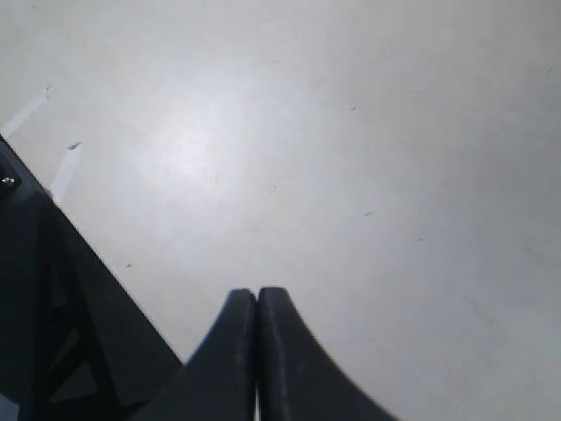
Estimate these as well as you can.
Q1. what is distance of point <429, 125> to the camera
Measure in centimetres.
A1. ~38.7 cm

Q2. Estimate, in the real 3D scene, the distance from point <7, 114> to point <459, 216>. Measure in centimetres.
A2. ~50.1 cm

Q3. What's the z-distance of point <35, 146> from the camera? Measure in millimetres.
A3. ~537 mm

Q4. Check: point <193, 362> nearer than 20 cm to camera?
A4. Yes

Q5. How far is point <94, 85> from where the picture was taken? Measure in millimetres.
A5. ~549 mm

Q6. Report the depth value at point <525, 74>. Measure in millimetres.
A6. ~380 mm

